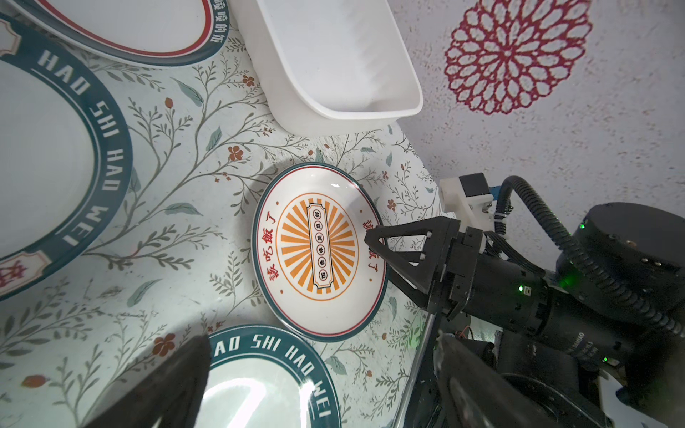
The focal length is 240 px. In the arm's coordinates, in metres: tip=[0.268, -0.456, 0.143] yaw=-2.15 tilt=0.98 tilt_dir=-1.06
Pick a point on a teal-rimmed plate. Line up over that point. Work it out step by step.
Teal-rimmed plate: pixel (65, 144)
Where the gripper would land: (238, 327)
Gap right in the picture ≈ -0.131 m
Gap up in the picture ≈ 0.113 m
Picture right, in the arm's axes = (cos(yaw), sin(yaw)) = (cos(-2.15), sin(-2.15)) = (-0.547, -0.837)
Picture up, in the arm's axes = (-sin(yaw), cos(yaw)) = (0.837, -0.547)
Move = gap right × picture right + gap up × picture up = -0.131 × (-0.547, -0.837) + 0.113 × (0.837, -0.547) = (0.166, 0.048) m
Goal = tip + move = (0.268, -0.456) + (0.166, 0.048) = (0.434, -0.408) m
Length of the move = √(0.166² + 0.048²) = 0.173 m
Lined up already (within 0.02 m)? 0.173 ≥ 0.02, so no
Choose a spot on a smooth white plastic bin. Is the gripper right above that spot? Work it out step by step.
Smooth white plastic bin: pixel (326, 49)
Where the gripper would land: (238, 327)
Gap right in the picture ≈ 0.084 m
Gap up in the picture ≈ 0.351 m
Picture right, in the arm's axes = (cos(yaw), sin(yaw)) = (cos(-2.15), sin(-2.15)) = (-0.547, -0.837)
Picture up, in the arm's axes = (-sin(yaw), cos(yaw)) = (0.837, -0.547)
Move = gap right × picture right + gap up × picture up = 0.084 × (-0.547, -0.837) + 0.351 × (0.837, -0.547) = (0.248, -0.262) m
Goal = tip + move = (0.268, -0.456) + (0.248, -0.262) = (0.516, -0.718) m
Length of the move = √(0.248² + (-0.262)²) = 0.361 m
Lined up (within 0.02 m)? 0.361 ≥ 0.02, so no
